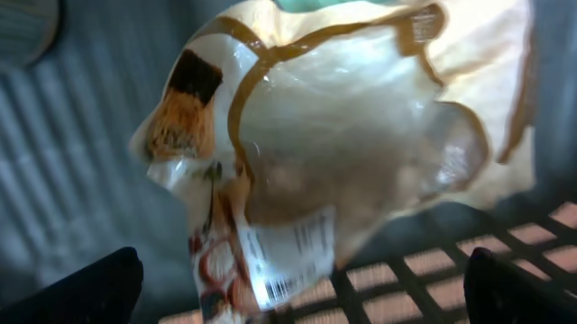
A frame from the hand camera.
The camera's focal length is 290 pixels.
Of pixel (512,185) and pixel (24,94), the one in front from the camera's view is pixel (24,94).
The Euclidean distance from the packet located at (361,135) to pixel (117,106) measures 12.8 cm.
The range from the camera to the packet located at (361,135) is 16.4 cm.
